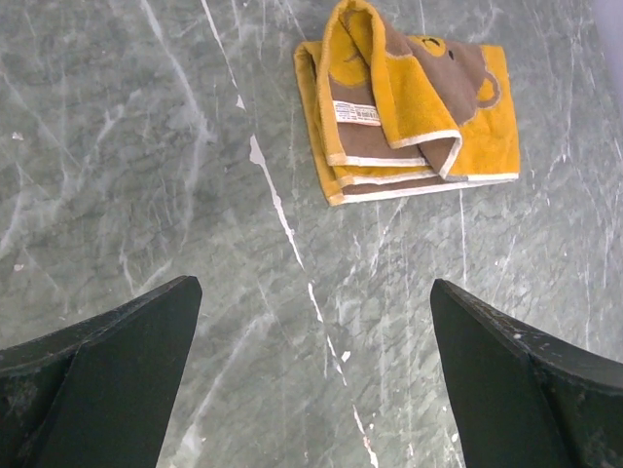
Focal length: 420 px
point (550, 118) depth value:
505mm
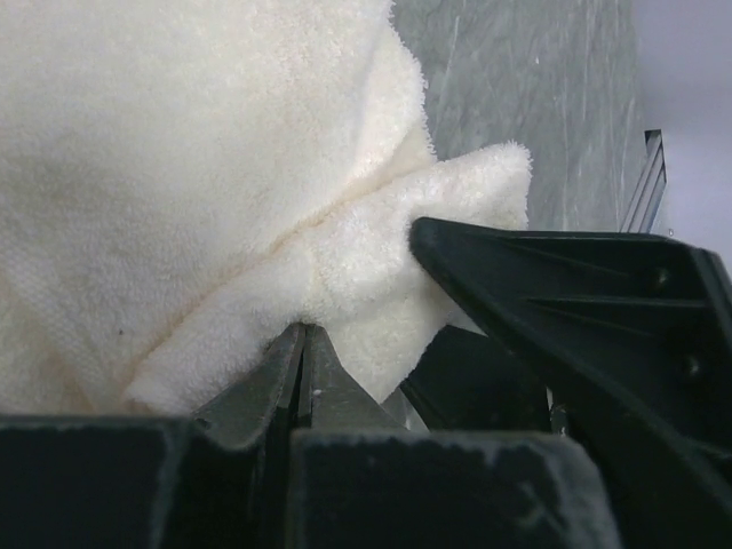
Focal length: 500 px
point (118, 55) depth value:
101mm
